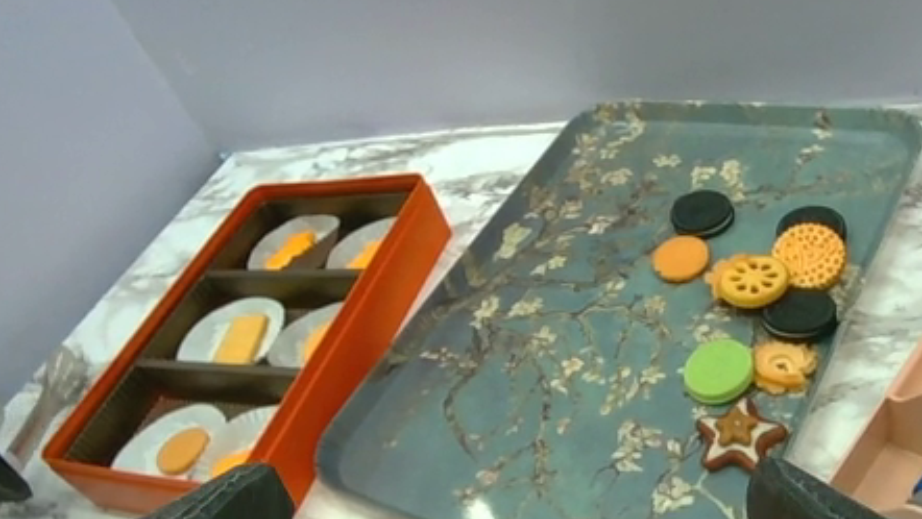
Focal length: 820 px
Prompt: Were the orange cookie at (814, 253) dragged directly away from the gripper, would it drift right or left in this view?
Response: Right.

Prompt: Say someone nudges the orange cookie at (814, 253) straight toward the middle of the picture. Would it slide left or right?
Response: Left.

